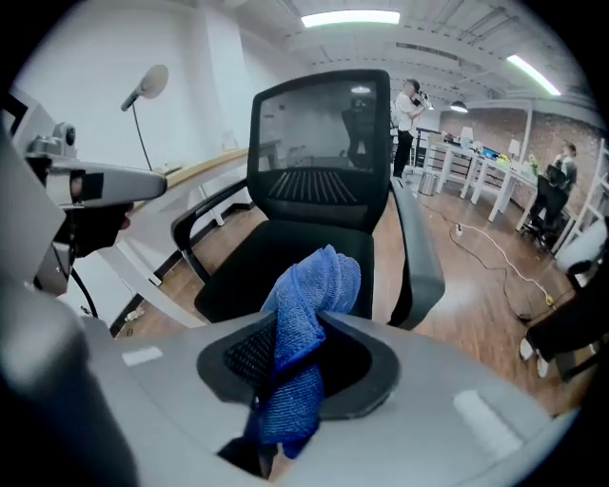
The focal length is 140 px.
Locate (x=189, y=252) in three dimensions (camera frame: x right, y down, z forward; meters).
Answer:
(-0.329, 0.037, 0.355)

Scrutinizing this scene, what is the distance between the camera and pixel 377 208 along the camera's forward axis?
382 mm

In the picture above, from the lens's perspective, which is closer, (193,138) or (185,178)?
(185,178)

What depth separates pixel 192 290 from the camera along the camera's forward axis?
90.0 cm

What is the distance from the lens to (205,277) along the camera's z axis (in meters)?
0.411

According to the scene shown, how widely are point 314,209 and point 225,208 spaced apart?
152.4 centimetres

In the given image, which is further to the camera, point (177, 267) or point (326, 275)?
point (177, 267)

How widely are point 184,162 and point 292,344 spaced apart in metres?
1.540

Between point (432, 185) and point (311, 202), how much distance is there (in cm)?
220.0

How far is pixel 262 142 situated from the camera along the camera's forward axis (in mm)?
446

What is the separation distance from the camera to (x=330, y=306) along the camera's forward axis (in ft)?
0.346

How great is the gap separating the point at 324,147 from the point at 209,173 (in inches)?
16.61

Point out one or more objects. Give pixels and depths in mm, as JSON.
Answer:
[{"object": "blue cloth", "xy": [304, 314], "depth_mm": 95}]

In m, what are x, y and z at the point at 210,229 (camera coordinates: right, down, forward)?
(-1.049, -0.116, 1.476)

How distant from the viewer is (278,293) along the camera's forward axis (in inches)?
4.25

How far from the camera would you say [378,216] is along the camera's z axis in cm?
40.0

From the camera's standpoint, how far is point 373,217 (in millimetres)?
412
